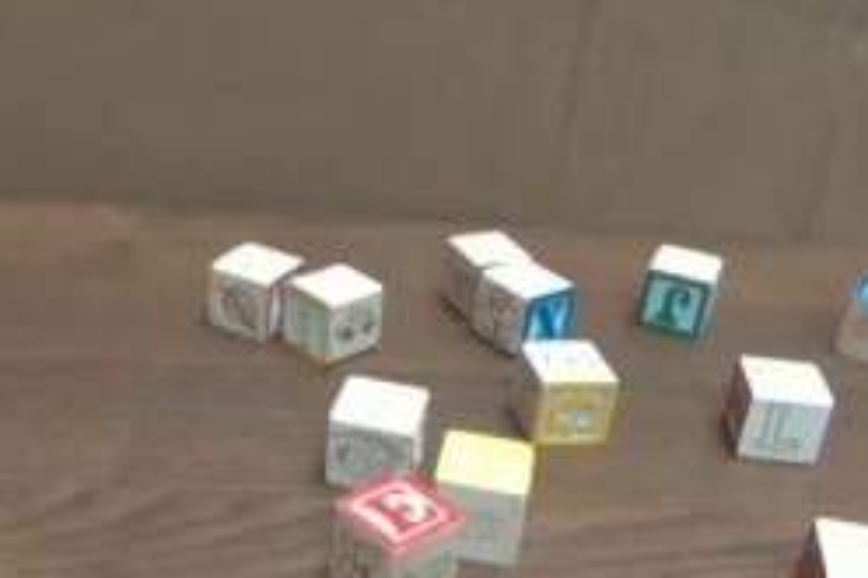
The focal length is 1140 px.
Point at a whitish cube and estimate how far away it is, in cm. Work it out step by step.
Pixel: (376, 425)
Opposite edges: (331, 429), (422, 439)
Size in the image = sqrt((422 - 331)^2 + (439 - 429)^2) = 92 px
Actual size: about 3.1 cm
Distance = focal length * actual size / size in the image = 1140 * 3.1 / 92 = 38.4 cm
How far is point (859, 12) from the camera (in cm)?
58.1
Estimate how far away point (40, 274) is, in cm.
53.8
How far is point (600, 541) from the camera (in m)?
0.394
